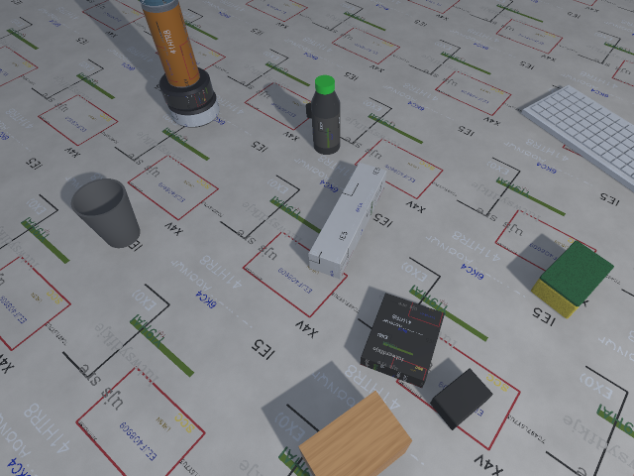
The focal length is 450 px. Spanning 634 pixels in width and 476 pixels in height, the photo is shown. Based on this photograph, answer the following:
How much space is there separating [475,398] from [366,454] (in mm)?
146

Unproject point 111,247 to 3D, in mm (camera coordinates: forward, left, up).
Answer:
(669, 294, -14)

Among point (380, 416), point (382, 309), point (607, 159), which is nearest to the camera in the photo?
point (380, 416)

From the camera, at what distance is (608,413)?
0.497 meters

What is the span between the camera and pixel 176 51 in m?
0.713

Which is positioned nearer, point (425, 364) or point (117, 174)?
point (425, 364)

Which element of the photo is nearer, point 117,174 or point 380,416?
point 380,416

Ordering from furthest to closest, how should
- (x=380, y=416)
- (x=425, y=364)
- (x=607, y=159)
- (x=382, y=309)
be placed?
(x=607, y=159)
(x=382, y=309)
(x=425, y=364)
(x=380, y=416)

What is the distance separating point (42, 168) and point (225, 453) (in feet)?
1.848

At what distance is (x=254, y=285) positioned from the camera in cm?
62.1

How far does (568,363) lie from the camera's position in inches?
21.01

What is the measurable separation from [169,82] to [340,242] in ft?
1.356

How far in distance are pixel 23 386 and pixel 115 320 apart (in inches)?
4.63

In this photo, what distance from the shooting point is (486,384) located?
1.722 feet

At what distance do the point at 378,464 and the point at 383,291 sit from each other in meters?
0.233

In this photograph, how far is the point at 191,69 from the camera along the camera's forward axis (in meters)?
0.750

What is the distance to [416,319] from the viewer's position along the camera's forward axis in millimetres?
550

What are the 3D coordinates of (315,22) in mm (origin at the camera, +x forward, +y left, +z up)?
(1016, 1, 486)

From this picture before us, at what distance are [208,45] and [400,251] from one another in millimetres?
644

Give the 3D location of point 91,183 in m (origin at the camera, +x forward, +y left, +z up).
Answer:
(0.631, 0.303, 0.073)

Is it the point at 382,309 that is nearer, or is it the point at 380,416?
the point at 380,416

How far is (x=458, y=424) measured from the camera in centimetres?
48.7

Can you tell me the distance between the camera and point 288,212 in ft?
2.274
